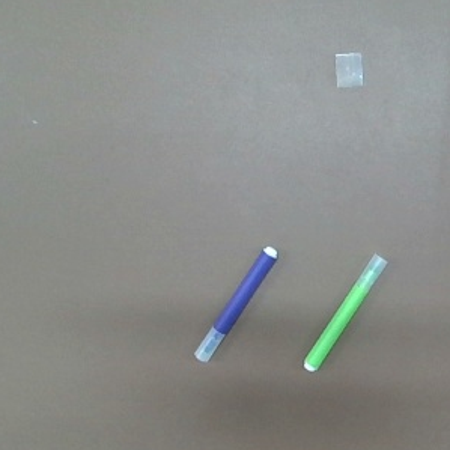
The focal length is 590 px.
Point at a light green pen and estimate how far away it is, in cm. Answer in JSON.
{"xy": [358, 292], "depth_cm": 56.5}
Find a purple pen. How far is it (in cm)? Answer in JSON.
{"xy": [264, 262], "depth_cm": 56.6}
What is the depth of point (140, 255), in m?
0.578
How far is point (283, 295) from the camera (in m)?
0.579
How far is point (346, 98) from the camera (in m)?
0.547
